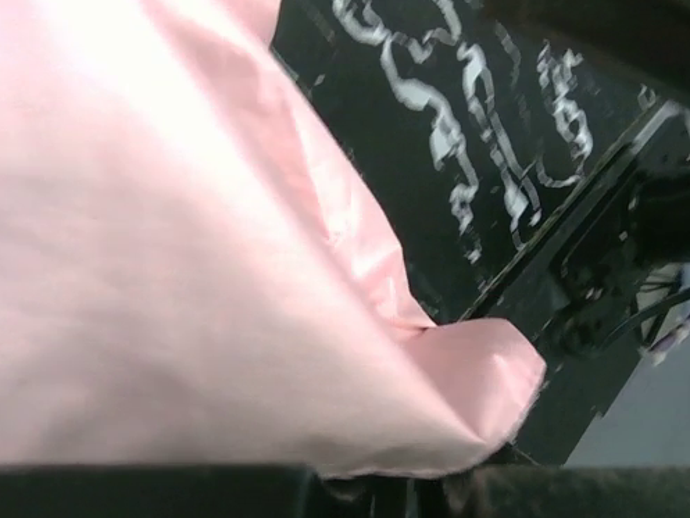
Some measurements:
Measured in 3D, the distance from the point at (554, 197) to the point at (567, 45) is 7.9 inches.
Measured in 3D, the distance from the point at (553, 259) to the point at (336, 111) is 6.6 inches.
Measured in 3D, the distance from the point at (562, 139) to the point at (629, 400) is 7.4 inches.
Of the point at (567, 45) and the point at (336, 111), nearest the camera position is the point at (567, 45).
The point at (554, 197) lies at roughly 13.8 inches from the camera.
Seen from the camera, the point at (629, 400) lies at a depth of 15.6 inches.
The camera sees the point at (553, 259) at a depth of 13.8 inches.
